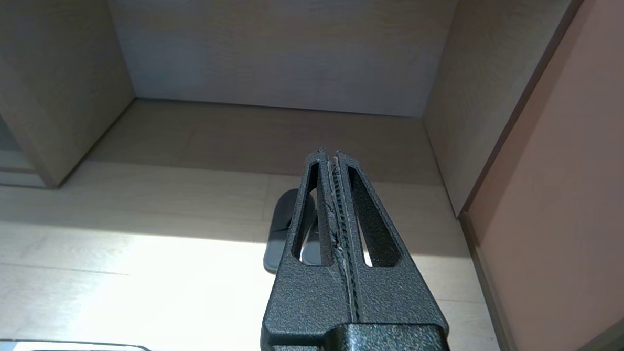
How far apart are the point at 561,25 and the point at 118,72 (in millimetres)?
1318

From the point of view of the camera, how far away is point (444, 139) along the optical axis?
1104 mm

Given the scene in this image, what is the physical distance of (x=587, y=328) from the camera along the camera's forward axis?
0.530 m

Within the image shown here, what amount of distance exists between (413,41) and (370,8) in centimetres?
18.8

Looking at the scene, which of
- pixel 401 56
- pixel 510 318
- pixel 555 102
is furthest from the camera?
pixel 401 56

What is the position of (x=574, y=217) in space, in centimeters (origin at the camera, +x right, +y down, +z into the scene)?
(43.5, 7.0, 56.7)

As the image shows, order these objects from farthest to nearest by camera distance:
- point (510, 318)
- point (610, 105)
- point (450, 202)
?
point (450, 202) > point (510, 318) > point (610, 105)

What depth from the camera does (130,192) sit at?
0.995 metres

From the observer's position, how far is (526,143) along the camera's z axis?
0.706 m

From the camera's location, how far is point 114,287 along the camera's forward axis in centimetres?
77.7

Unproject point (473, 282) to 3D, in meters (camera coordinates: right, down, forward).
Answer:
(0.396, 0.261, 0.838)

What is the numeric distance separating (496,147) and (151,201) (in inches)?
36.36

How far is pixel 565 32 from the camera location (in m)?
0.616

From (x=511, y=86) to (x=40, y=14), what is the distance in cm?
117.5

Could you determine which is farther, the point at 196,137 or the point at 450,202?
the point at 196,137

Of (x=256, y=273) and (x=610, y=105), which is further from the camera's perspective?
(x=256, y=273)

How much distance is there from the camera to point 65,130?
38.69 inches

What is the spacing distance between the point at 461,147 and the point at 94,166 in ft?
3.688

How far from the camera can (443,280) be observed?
83.6 cm

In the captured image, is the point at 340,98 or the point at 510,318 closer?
the point at 510,318

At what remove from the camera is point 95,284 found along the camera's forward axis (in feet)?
2.555

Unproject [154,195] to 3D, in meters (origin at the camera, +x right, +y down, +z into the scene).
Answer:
(-0.462, 0.060, 0.990)

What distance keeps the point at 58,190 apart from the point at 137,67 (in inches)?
21.39
